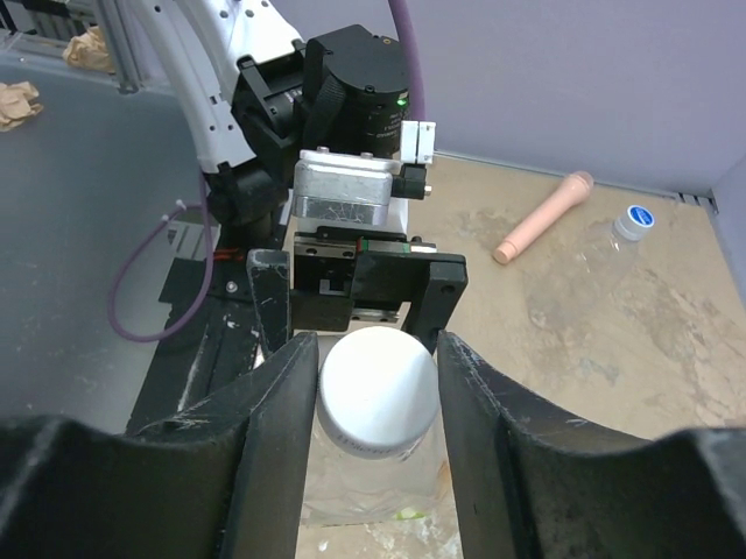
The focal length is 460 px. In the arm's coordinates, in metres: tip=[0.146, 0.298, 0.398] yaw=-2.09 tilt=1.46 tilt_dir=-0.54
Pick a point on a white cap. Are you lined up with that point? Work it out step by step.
White cap: at (379, 402)
Where the gripper would land if it went straight down: (377, 341)
Error right in the image ≈ 0.000 m
Error up in the image ≈ -0.020 m
Image right, in the arm's axes = (cos(yaw), sin(yaw)) = (cos(-2.09), sin(-2.09)) = (-0.496, -0.868)
Image up, in the arm's axes = (-sin(yaw), cos(yaw)) = (0.868, -0.496)
Move = error right · image right + error up · image up = 0.000 · (-0.496, -0.868) + (-0.020) · (0.868, -0.496) = (-0.017, 0.010) m
Goal = tip + move = (0.146, 0.298) + (-0.017, 0.010) = (0.129, 0.308) m
Length of the move = √((-0.017)² + 0.010²) = 0.01972 m
Lined up (within 0.02 m)? 0.01972 < 0.02, so yes
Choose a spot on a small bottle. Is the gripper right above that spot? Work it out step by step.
Small bottle: at (604, 250)
Where the gripper would land if it went straight down: (377, 341)
Error right in the image ≈ 0.283 m
Error up in the image ≈ 0.241 m
Image right, in the arm's axes = (cos(yaw), sin(yaw)) = (cos(-2.09), sin(-2.09)) = (-0.496, -0.868)
Image up, in the arm's axes = (-sin(yaw), cos(yaw)) = (0.868, -0.496)
Move = error right · image right + error up · image up = 0.283 · (-0.496, -0.868) + 0.241 · (0.868, -0.496) = (0.069, -0.365) m
Goal = tip + move = (0.146, 0.298) + (0.069, -0.365) = (0.215, -0.067) m
Length of the move = √(0.069² + (-0.365)²) = 0.371 m
Lined up (within 0.02 m)? 0.371 ≥ 0.02, so no
